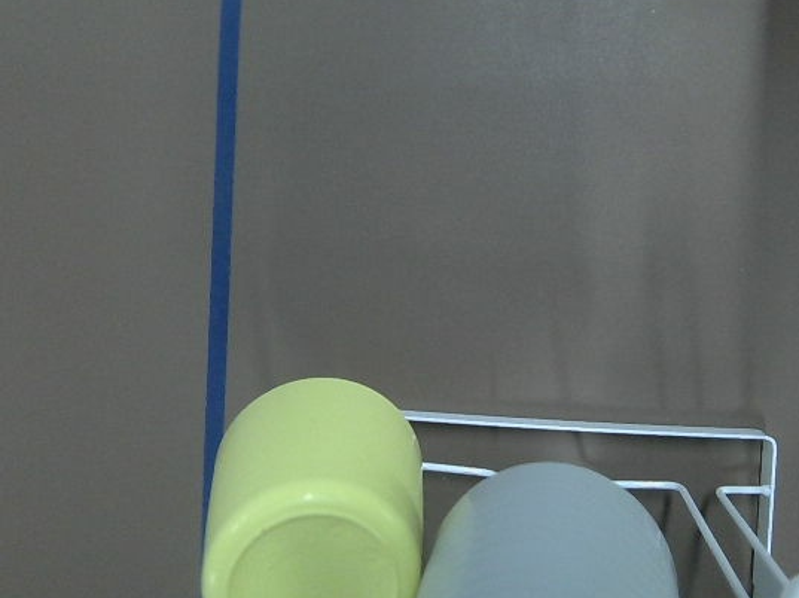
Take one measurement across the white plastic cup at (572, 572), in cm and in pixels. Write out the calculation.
True size ≈ 6.5 cm
Edges: (424, 572), (674, 572)
Apparent size = 674 - 424 = 250 px
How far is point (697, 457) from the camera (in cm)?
33.3
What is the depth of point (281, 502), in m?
0.18
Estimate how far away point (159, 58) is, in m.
0.34
